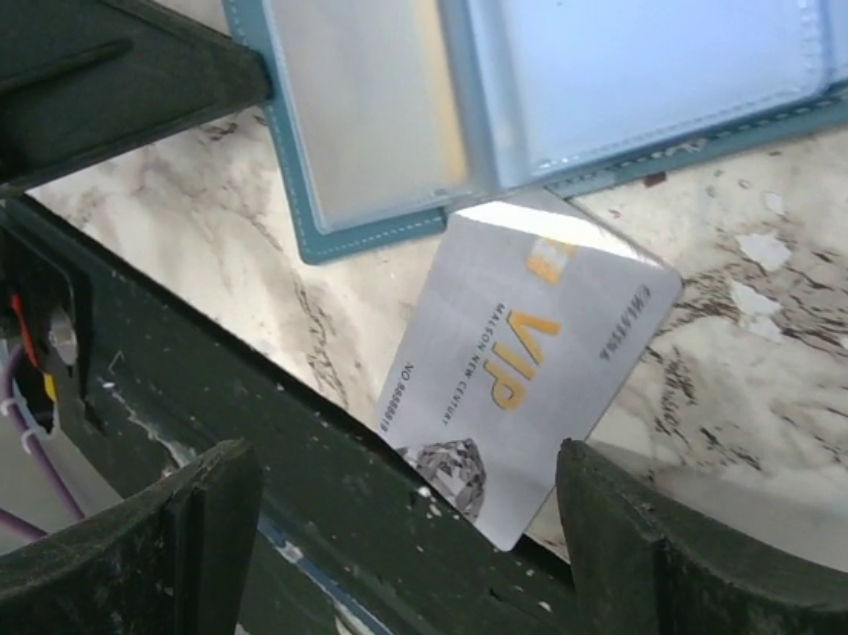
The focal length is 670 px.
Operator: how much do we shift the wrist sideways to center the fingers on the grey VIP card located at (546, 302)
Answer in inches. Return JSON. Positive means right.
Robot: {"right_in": 1.2}
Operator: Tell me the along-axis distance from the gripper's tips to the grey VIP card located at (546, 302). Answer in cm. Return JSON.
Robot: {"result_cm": 2.4}
